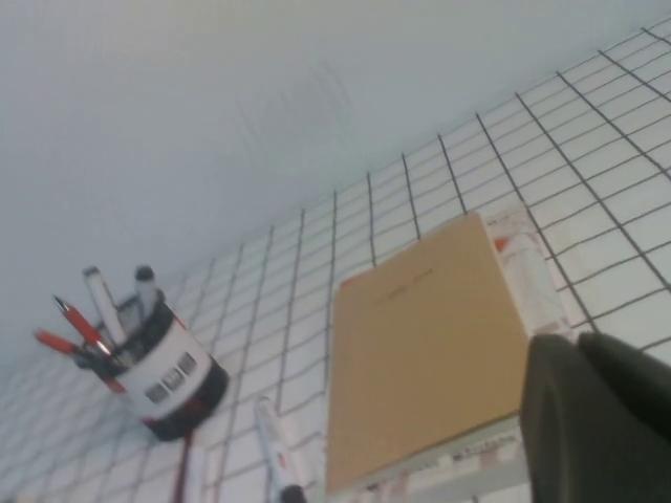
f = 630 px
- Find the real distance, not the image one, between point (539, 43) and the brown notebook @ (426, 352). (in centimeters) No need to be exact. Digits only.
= 45
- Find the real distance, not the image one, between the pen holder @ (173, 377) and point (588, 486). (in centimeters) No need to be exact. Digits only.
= 50
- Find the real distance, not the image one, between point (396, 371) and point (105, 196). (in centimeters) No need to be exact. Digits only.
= 56
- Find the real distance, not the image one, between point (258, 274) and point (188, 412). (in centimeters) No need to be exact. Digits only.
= 23
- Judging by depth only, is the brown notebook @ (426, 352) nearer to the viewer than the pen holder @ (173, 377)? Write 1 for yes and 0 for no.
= 1
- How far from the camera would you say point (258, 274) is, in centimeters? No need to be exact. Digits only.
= 74
